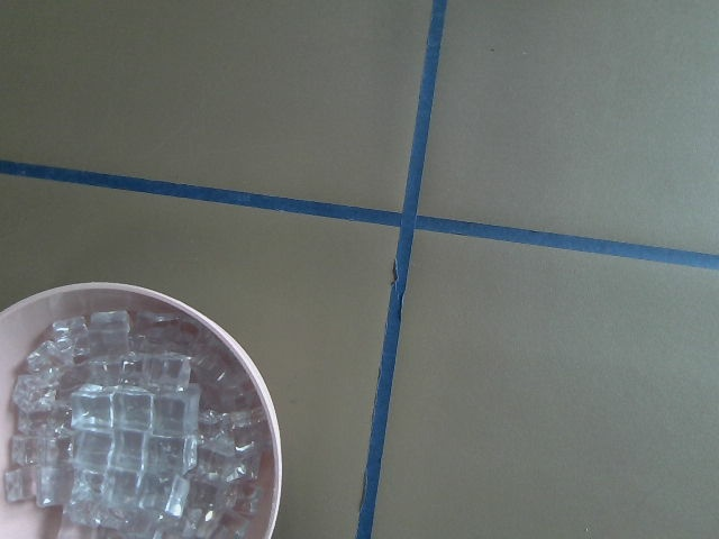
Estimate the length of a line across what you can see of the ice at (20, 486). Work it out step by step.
Real span ~ 2.0 cm
Opposite edges: (20, 467), (20, 500)
Span in the image = 500 - 467 = 33 px
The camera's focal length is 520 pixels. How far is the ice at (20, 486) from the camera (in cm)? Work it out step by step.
Depth = focal length * real span / span in the image = 520 * 2.0 / 33 = 31.5 cm
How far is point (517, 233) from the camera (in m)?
0.374
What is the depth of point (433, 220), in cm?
37.6
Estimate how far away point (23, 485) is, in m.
0.325
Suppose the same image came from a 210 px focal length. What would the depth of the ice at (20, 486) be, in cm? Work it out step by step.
Depth = focal length * real span / span in the image = 210 * 2.0 / 33 = 12.7 cm
